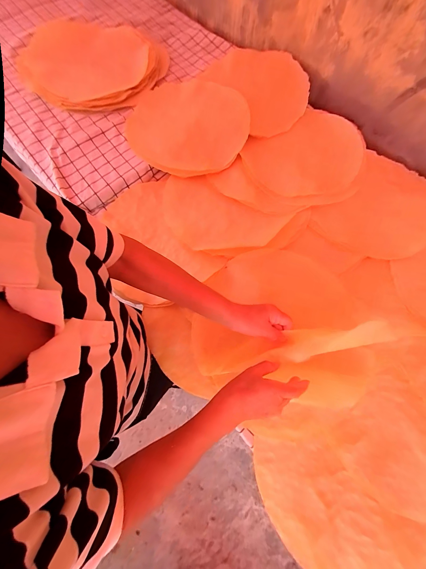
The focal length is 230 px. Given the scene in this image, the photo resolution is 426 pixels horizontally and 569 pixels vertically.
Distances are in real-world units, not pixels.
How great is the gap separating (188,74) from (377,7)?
541 millimetres

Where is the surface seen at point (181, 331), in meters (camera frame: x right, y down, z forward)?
(-0.073, 0.109, 0.537)

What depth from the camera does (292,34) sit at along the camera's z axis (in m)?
0.770

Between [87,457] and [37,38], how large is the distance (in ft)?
4.221

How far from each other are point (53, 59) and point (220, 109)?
1.988ft

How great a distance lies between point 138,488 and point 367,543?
0.432 metres

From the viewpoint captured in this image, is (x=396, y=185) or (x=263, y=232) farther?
(x=396, y=185)

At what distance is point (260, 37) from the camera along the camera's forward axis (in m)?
0.854

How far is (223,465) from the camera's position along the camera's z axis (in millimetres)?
1088

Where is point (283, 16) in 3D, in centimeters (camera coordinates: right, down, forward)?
(22.4, -84.6, 73.9)

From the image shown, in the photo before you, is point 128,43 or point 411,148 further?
point 128,43

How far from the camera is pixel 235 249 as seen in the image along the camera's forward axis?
0.565 m

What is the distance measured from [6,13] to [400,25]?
1.304 meters

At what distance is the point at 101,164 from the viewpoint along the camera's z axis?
2.144 ft

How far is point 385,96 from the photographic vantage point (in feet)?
2.150

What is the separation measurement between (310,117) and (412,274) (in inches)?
22.09

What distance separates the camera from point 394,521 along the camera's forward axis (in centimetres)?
41.6

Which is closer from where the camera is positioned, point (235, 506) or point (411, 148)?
point (411, 148)

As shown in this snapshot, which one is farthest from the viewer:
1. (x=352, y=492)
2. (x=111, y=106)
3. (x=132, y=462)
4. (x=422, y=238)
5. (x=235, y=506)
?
(x=235, y=506)

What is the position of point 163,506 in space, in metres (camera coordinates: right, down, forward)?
(-0.224, 0.999, 1.054)

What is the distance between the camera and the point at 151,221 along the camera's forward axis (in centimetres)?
62.2

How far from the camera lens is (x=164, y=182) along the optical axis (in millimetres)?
665

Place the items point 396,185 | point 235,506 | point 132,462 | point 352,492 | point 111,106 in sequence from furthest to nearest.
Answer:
point 235,506 → point 111,106 → point 396,185 → point 352,492 → point 132,462
